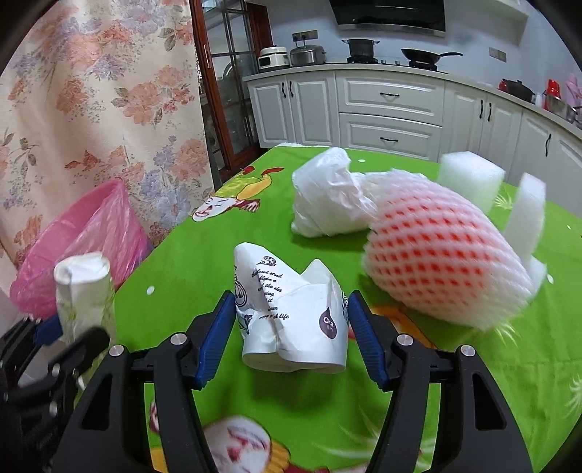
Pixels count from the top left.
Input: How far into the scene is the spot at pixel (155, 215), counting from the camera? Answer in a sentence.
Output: It's 0.470 metres away.
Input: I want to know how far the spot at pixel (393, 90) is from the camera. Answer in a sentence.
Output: I'd say 1.094 metres.
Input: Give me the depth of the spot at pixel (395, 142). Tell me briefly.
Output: Roughly 1.333 metres from the viewpoint.
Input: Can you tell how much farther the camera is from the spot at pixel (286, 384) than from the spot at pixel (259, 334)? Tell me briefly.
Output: Looks like 0.020 metres.
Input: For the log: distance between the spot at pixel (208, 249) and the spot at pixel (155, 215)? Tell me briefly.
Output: About 0.360 metres apart.
